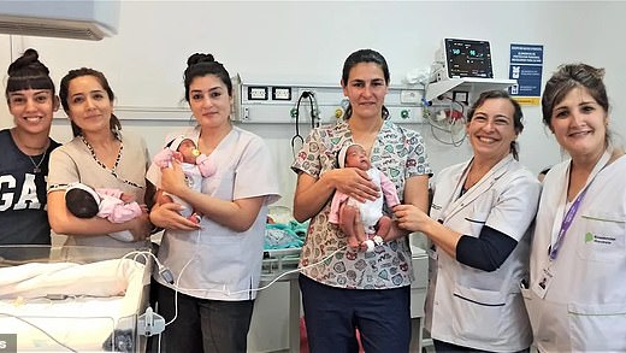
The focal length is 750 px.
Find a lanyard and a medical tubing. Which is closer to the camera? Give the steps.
Lanyard: at (574, 207), depth ≈ 199.3 cm
Medical tubing: at (240, 292), depth ≈ 231.8 cm
Depths: 199.3 < 231.8
Closer to the camera: lanyard
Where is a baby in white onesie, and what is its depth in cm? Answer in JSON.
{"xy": [362, 209], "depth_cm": 220.7}
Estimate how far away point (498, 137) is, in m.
2.186
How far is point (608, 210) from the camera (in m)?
1.922
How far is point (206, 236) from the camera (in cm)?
229.4
